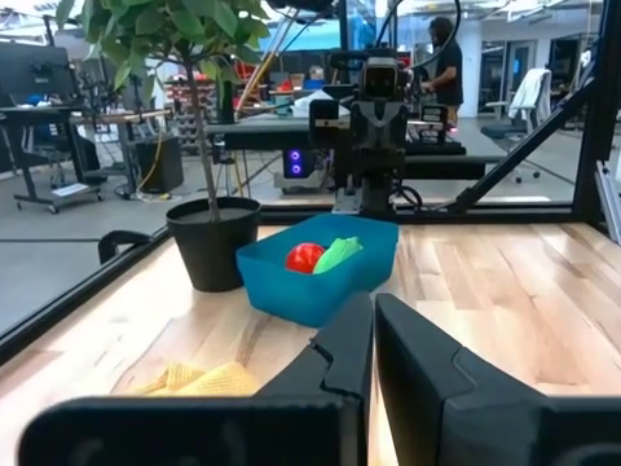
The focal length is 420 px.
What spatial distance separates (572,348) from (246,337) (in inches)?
13.08

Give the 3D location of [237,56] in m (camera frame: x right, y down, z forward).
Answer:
(-0.089, -0.216, 0.519)

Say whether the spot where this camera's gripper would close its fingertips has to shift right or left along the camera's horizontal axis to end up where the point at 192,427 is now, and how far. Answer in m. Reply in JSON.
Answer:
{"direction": "left", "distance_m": 0.027}

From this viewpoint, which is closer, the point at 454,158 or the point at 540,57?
the point at 454,158

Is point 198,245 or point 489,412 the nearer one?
point 489,412

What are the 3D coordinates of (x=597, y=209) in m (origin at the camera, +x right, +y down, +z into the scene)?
(0.530, -0.044, 0.740)

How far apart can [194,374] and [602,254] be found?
596mm

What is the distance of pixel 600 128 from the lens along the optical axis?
0.72 m

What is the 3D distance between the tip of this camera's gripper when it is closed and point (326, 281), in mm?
345

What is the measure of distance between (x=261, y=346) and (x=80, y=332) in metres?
0.21

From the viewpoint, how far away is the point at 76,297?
1.793 feet

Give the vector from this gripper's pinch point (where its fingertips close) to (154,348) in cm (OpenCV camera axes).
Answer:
(-17.7, 9.9, 33.0)

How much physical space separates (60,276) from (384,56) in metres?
2.64

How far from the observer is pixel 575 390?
1.112ft

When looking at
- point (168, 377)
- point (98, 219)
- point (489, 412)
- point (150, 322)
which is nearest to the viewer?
point (489, 412)

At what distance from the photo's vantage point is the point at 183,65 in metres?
0.48

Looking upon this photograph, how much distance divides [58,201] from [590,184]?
4.30 meters

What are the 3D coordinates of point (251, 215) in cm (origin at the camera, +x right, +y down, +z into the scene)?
(-7.7, -2.3, 55.8)

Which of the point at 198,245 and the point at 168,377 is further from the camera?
the point at 198,245

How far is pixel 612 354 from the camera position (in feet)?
1.25

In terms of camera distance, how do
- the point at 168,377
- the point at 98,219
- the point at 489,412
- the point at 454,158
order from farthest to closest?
the point at 98,219 > the point at 454,158 > the point at 168,377 > the point at 489,412

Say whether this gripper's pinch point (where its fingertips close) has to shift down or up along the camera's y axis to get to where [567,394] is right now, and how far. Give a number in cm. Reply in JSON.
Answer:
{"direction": "down", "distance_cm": 11.5}

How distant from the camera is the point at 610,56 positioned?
674 millimetres

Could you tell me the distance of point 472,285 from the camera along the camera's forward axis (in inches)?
21.33

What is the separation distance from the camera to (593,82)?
69.5 cm

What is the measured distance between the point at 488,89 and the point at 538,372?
4.72 m

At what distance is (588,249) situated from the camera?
62.1cm
